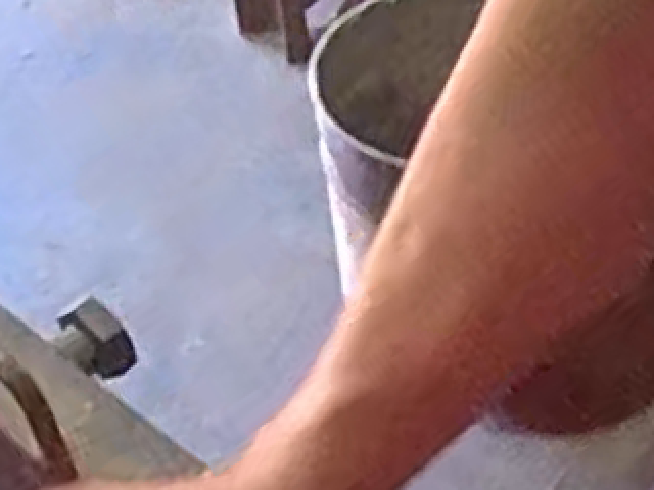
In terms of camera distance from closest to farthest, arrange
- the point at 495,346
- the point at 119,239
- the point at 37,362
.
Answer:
the point at 495,346 → the point at 37,362 → the point at 119,239

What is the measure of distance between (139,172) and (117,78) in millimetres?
194

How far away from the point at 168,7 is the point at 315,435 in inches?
64.16

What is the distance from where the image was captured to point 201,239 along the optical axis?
169.1cm

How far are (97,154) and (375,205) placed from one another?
627 mm

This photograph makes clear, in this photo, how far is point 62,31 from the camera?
1927 mm

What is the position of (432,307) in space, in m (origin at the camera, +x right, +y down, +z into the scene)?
(0.034, 0.020, 0.417)

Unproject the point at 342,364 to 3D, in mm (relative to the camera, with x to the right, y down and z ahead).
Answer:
(5, 39, 420)

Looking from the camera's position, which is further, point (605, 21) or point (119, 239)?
point (119, 239)

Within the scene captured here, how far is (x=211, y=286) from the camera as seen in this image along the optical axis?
1.666m

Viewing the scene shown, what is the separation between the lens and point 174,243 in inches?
65.99

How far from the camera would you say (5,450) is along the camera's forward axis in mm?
581

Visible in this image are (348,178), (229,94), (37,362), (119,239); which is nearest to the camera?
(37,362)

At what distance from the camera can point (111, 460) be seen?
1.937ft

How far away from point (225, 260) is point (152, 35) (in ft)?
1.410

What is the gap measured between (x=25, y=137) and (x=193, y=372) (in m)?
0.444

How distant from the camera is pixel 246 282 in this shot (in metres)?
1.681

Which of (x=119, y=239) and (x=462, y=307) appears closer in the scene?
(x=462, y=307)

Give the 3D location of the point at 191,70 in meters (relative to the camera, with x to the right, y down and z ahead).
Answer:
(-0.199, -0.255, 1.905)

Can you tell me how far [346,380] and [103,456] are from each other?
0.691ft

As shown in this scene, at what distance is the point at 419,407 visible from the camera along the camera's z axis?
1.404ft

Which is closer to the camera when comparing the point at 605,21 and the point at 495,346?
the point at 605,21

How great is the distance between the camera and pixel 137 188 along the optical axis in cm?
171.2
